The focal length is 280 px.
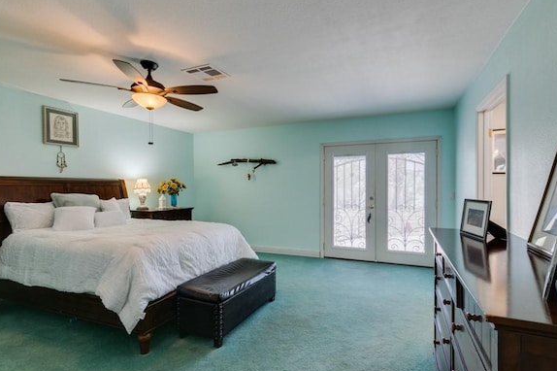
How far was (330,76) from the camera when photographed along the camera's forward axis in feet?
9.60

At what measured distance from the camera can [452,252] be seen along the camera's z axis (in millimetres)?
1358

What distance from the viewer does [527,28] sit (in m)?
1.69

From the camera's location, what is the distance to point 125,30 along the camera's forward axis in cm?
207

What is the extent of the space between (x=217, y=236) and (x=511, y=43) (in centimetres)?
304

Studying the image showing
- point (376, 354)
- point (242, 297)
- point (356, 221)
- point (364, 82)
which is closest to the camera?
point (376, 354)

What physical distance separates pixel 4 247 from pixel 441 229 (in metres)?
4.13

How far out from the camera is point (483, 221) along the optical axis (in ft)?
5.28

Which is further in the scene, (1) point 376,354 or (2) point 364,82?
(2) point 364,82

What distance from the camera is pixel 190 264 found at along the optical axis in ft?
8.86

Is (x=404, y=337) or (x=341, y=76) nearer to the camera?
(x=404, y=337)

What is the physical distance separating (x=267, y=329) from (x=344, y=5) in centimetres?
262

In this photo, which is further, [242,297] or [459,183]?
[459,183]

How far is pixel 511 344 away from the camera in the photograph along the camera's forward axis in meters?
0.69

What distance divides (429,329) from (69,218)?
3882mm

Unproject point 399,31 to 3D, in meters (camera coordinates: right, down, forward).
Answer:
(0.90, -1.14, 2.05)

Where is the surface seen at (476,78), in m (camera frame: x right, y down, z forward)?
(2.03, -1.10, 2.80)

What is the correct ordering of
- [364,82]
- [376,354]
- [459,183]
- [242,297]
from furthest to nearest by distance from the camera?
[459,183]
[364,82]
[242,297]
[376,354]

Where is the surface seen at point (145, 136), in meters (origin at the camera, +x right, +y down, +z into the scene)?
(-2.34, -0.86, 5.03)

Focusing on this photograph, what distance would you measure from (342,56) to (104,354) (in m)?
3.12

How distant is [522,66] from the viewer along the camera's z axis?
175 centimetres

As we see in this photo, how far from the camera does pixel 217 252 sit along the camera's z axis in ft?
9.99

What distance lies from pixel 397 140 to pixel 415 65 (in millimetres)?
1937
